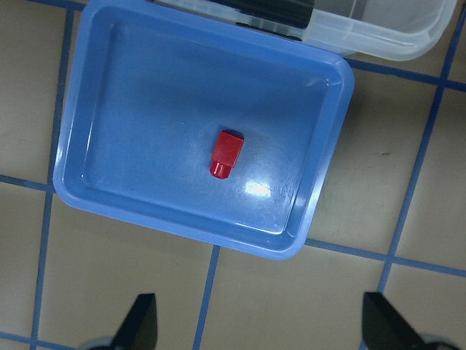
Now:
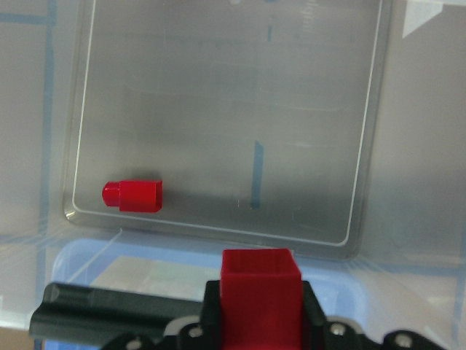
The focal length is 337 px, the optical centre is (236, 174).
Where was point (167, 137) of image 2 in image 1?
out of view
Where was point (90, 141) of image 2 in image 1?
out of view
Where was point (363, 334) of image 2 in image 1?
on the gripper
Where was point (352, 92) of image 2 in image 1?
out of view
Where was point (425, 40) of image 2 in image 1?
out of view
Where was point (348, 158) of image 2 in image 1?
out of view
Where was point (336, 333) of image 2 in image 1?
on the gripper
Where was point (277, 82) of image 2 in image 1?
out of view
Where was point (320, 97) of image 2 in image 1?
out of view
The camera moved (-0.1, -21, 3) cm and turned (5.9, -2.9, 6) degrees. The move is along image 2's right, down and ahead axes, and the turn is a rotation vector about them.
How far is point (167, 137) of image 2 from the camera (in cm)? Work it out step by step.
Match in image 1: out of view, so can't triangulate
Estimated depth ≈ 37.1 cm
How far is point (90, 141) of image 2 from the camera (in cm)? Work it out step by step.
Match in image 1: out of view, so can't triangulate
Estimated depth ≈ 37.3 cm
